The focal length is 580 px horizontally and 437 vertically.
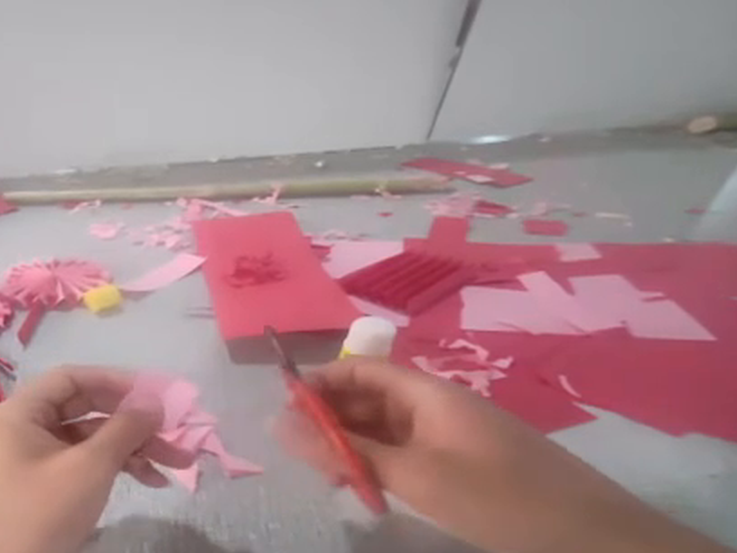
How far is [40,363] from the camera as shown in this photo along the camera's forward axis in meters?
0.378

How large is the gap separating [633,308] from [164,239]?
39.8cm

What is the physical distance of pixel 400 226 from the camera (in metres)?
0.709

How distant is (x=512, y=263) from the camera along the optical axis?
0.640 metres

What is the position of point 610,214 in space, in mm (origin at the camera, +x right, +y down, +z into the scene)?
(225, -80, 798)

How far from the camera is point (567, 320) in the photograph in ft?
1.810

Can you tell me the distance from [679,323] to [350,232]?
0.274m

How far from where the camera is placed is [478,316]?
1.771 ft

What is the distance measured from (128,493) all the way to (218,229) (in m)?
0.422

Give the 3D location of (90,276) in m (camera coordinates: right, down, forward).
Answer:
(-0.239, -0.007, 0.499)

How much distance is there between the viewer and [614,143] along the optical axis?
1.064 m

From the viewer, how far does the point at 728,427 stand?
0.466 metres

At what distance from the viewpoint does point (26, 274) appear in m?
0.487

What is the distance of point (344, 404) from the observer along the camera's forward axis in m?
0.282

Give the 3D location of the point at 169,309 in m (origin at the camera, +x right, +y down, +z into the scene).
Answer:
(-0.157, 0.033, 0.485)

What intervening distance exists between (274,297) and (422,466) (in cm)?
28.5
